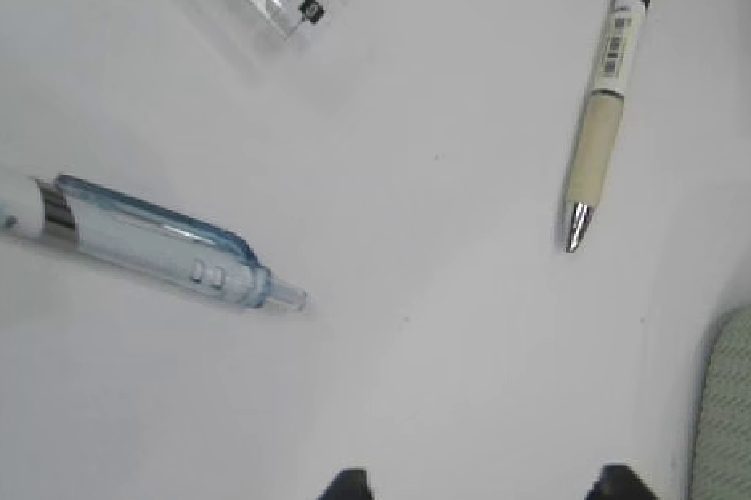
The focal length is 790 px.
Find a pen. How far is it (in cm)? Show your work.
Location: (76, 215)
Endpoints: (126, 268), (147, 202)
Span in the image = √((147 - 126)² + (268 - 202)²) = 69 px
True span ≈ 1.5 cm
Depth = focal length × true span / span in the image = 790 × 1.5 / 69 = 17.2 cm
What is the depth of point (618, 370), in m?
0.297
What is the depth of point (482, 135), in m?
0.242
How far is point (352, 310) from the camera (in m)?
0.217
